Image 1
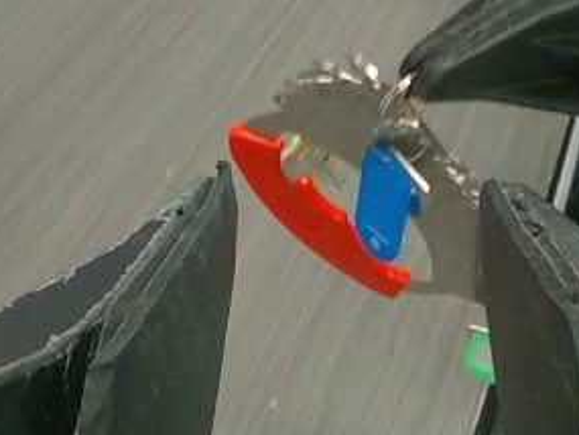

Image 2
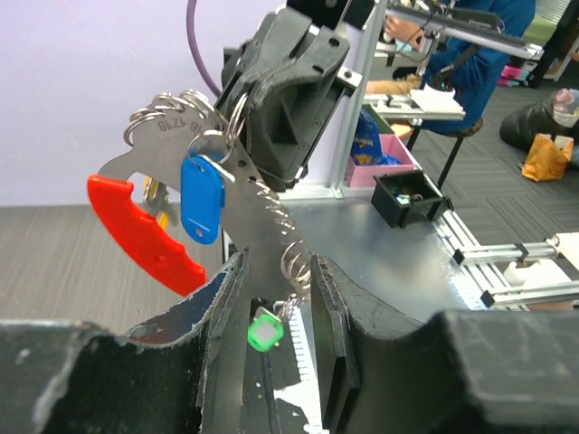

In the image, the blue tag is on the left.
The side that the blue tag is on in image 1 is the right.
